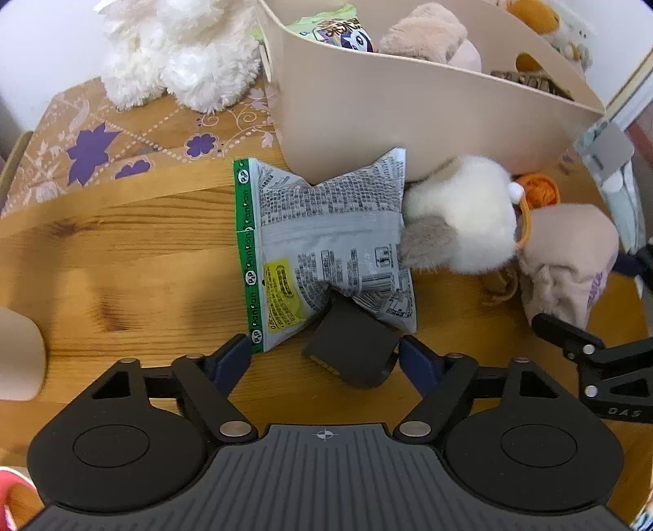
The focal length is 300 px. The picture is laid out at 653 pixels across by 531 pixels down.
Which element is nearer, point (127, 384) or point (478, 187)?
point (127, 384)

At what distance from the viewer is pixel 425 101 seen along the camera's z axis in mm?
119

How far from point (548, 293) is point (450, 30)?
0.17 metres

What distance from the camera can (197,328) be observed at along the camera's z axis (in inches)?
6.81

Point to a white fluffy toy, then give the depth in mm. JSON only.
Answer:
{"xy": [180, 53], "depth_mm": 167}

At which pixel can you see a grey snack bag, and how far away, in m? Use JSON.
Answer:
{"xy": [327, 241], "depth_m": 0.144}

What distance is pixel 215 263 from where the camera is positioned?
0.19 metres

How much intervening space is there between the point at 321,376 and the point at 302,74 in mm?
163

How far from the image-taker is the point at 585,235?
0.467 ft

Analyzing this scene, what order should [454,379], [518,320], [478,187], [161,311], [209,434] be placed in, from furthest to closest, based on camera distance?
[518,320] > [161,311] > [478,187] > [454,379] > [209,434]

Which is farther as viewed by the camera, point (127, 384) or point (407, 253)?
point (407, 253)

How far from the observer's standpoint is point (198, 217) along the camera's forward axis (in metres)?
0.19

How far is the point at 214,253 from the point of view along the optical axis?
0.622ft

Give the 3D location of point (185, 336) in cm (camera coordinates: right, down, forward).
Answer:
(-8.7, 3.8, 17.0)

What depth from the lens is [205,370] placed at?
0.319 ft

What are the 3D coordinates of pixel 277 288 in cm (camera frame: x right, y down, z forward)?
(-2.5, 0.7, 15.2)

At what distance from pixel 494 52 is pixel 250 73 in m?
0.29

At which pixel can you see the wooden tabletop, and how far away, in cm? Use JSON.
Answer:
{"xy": [135, 262], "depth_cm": 17.9}

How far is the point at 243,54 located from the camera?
0.20 meters

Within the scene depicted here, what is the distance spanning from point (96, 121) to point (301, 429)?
0.33 m

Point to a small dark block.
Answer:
[353, 347]
